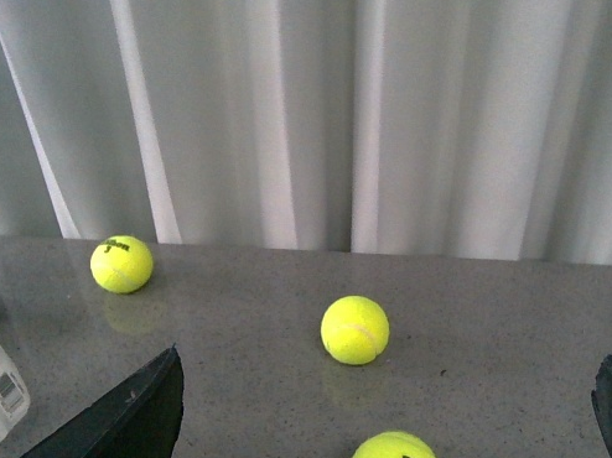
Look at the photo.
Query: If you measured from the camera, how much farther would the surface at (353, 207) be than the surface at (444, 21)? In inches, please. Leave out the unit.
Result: 4.7
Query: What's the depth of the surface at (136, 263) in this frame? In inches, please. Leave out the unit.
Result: 23.1
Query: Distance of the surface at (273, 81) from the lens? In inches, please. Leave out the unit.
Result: 22.9
